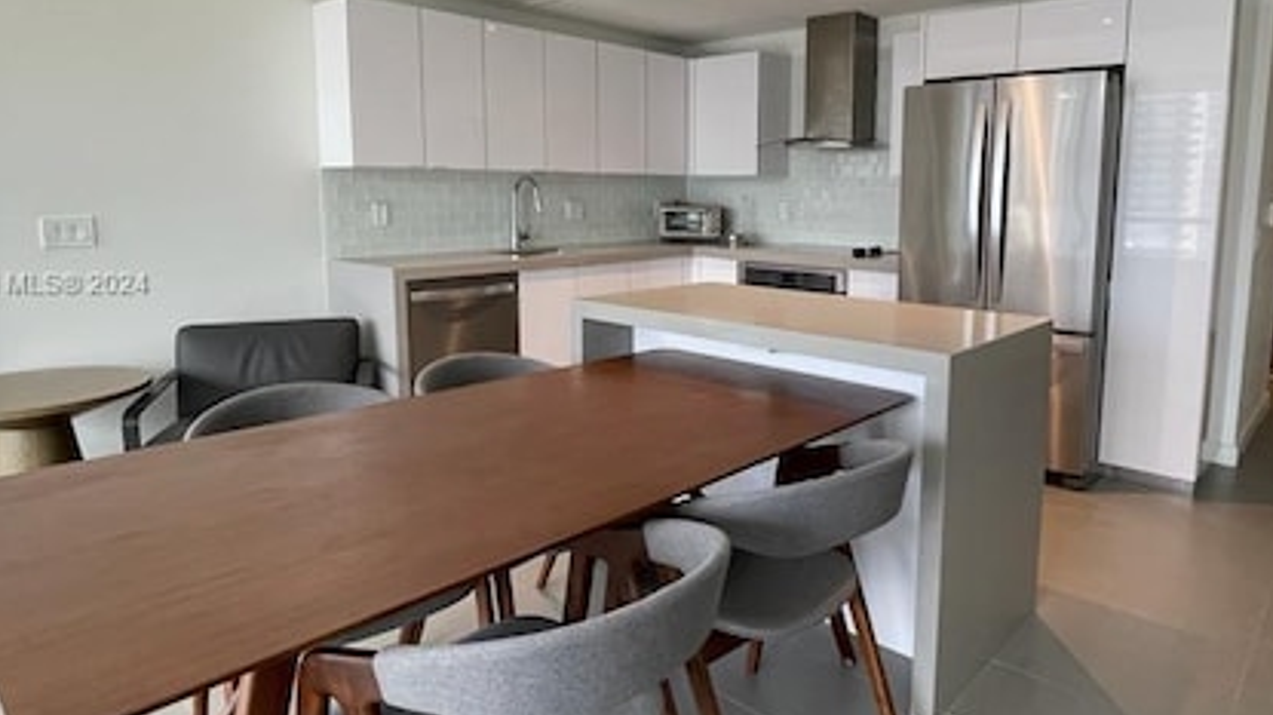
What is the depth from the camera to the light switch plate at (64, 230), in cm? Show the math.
Edge pixels: (38, 232), (98, 232)
Real span across the line of sight ≈ 23.2 cm
Apparent span = 98 − 38 = 60 px
Focal length ≈ 820 px
Distance = focal length × real span ÷ apparent span = 820 × 23.2 ÷ 60 = 317.1 cm
